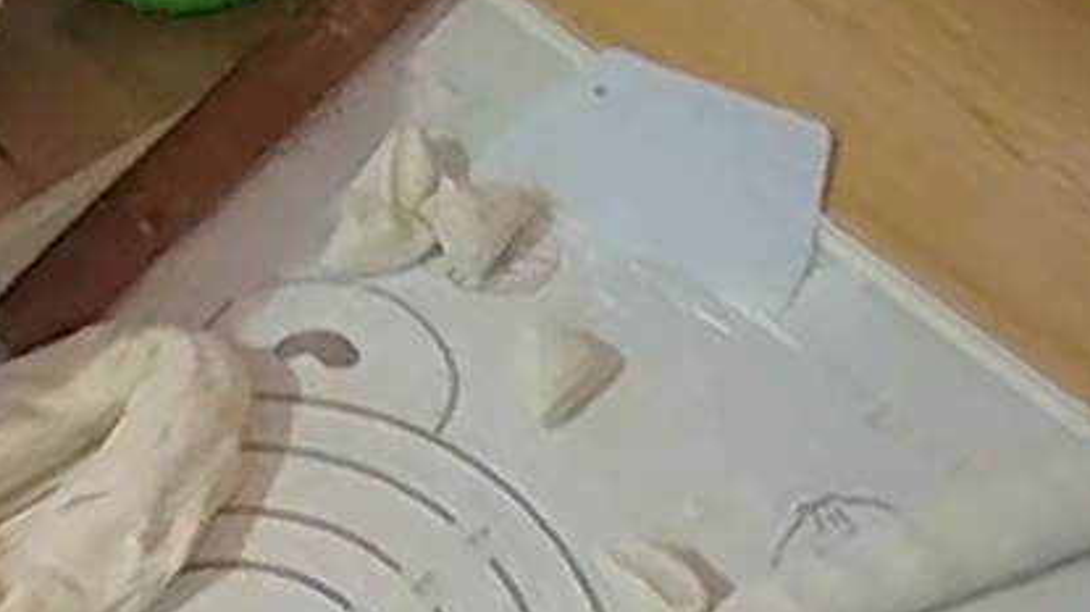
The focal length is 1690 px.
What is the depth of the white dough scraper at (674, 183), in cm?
59.1
